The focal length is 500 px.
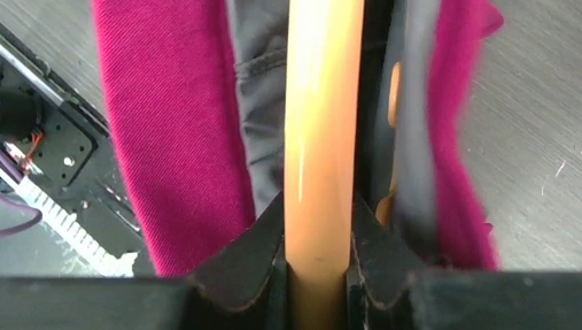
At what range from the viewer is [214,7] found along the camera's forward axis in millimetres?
179

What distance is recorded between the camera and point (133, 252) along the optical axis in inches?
23.06

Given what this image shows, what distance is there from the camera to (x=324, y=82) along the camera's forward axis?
8.4cm

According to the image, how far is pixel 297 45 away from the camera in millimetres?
85

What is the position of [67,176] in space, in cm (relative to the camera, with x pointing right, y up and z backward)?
(-25.8, -1.2, -59.6)

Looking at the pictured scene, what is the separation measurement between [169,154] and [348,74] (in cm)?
10.9

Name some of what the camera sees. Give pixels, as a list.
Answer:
- orange-tan hanger (324, 58)

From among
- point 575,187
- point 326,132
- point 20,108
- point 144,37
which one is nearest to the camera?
point 326,132

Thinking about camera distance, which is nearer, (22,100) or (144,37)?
(144,37)

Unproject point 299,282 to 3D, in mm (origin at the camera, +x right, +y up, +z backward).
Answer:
(2, -21, -92)

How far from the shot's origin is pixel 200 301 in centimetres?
4.2

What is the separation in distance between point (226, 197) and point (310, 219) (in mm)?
105

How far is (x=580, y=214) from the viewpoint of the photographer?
45.1cm

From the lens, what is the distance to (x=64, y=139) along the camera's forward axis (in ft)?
1.945

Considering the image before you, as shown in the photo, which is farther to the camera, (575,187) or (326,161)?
(575,187)

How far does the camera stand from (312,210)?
88 mm

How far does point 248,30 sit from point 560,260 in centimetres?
41.2

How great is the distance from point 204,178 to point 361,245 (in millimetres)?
102
